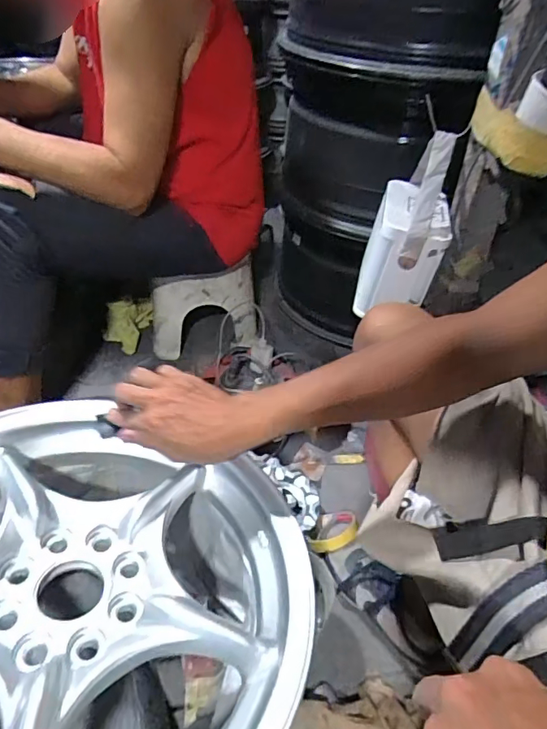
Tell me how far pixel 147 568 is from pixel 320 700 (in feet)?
1.108

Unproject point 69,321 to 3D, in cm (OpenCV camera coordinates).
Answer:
(-44.2, -9.5, 105.7)

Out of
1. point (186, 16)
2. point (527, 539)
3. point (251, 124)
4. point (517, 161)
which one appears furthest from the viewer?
point (251, 124)

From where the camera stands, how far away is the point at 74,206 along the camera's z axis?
0.683 metres

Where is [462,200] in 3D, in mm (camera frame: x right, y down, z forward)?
(273, -237, 683)

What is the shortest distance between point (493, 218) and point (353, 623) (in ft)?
2.027

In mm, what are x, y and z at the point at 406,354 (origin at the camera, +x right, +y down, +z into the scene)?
(123, -9, 442)

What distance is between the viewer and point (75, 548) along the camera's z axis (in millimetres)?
463

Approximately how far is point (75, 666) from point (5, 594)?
86 mm

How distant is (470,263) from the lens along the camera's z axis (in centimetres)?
72.7

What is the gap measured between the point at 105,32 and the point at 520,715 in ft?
2.514

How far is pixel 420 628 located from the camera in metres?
0.612

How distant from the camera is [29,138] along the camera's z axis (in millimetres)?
642

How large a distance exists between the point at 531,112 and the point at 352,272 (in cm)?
52.1

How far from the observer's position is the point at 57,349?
105.6 centimetres

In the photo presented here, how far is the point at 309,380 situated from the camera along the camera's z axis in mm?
480

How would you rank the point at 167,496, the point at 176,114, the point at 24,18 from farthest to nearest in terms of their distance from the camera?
the point at 24,18 > the point at 176,114 > the point at 167,496

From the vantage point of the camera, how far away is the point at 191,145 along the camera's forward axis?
775mm

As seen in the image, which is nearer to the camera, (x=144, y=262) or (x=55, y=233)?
(x=55, y=233)

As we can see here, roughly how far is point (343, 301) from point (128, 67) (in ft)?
2.029

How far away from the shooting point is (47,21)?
0.973 metres

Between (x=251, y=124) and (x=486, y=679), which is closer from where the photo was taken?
(x=486, y=679)

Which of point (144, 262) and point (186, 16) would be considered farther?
point (144, 262)
